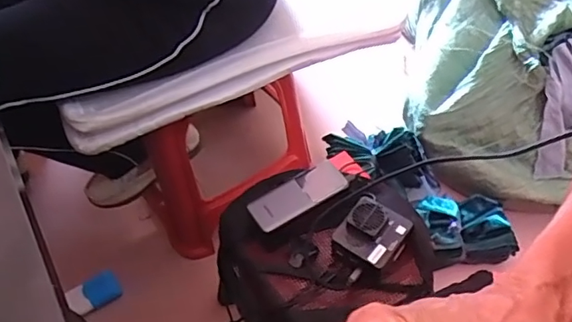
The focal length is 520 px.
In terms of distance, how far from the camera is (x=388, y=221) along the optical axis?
2.083ft

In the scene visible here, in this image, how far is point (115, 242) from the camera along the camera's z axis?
42.10 inches

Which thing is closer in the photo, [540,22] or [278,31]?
[278,31]

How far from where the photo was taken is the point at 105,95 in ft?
2.281

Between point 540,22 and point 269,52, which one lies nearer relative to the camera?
point 269,52

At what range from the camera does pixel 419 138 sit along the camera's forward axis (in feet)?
3.549

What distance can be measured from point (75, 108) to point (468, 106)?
2.365ft

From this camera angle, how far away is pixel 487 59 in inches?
40.29

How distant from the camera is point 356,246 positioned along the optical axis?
0.620 m

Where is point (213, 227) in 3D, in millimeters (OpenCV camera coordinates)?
(-141, 130, 1018)

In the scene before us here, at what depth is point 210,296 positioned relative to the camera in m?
1.025

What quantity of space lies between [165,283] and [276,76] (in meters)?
0.523

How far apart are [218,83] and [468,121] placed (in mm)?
557

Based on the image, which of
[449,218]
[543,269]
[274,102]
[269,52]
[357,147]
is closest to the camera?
[543,269]

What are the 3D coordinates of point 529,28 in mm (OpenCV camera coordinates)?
(485, -264, 1034)

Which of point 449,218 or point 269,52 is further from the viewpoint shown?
point 449,218

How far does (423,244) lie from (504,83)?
1.679ft

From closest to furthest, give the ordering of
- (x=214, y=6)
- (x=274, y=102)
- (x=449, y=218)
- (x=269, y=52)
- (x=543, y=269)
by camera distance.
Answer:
(x=543, y=269)
(x=214, y=6)
(x=269, y=52)
(x=449, y=218)
(x=274, y=102)

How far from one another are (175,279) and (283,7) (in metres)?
0.591

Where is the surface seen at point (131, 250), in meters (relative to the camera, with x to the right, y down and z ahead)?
(-0.317, 0.183, 1.071)

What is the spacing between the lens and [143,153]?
0.943 metres

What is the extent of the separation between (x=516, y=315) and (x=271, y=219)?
443mm

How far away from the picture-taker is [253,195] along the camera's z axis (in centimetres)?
70.8
